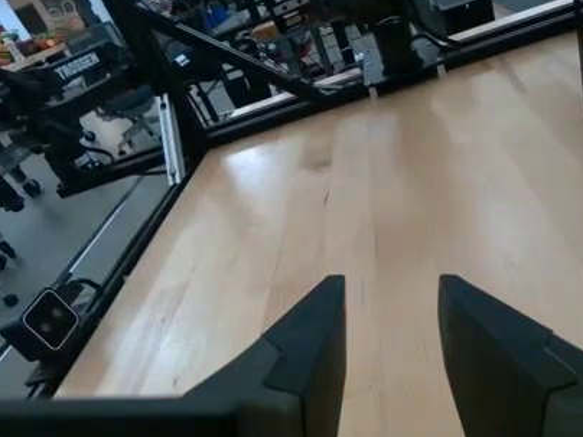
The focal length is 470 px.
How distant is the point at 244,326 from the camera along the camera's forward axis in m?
0.380

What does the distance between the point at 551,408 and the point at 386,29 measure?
2.216ft

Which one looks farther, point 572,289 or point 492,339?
point 572,289

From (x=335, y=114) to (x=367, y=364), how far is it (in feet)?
1.678

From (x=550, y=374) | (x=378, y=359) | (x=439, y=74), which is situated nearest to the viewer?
(x=550, y=374)

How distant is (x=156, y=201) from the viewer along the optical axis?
0.700 meters

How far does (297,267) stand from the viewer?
1.383 feet

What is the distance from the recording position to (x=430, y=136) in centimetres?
53.8

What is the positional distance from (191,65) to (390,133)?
1.196ft

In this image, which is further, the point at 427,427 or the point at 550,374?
the point at 427,427

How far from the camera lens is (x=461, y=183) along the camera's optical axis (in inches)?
16.84

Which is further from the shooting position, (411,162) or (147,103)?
(147,103)

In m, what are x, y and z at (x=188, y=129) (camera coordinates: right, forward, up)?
(-0.163, 0.788, 0.144)

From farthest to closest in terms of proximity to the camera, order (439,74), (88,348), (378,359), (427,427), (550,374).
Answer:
(439,74)
(88,348)
(378,359)
(427,427)
(550,374)

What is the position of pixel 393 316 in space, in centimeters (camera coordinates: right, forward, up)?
(7.1, 32.1, -6.8)

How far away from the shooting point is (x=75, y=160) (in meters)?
0.831

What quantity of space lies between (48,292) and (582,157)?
500 millimetres

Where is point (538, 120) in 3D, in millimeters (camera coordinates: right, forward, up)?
(263, 469, 105)

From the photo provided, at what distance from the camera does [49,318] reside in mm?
456

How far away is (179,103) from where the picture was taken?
0.769 m

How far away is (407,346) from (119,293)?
1.094 ft

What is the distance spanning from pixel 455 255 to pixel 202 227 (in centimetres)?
32.3

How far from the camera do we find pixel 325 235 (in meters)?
0.449
